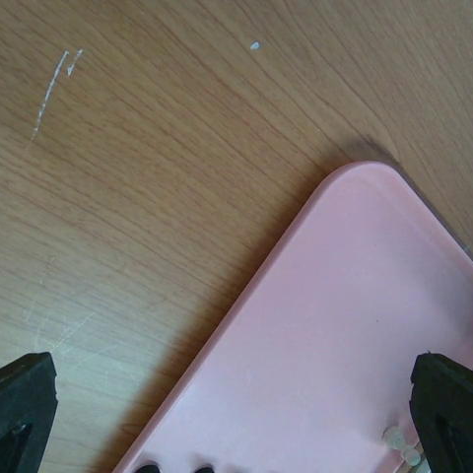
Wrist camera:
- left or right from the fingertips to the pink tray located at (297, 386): right
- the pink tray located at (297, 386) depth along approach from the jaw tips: 4 inches
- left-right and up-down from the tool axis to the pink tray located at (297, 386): 2 inches right, 4 inches down
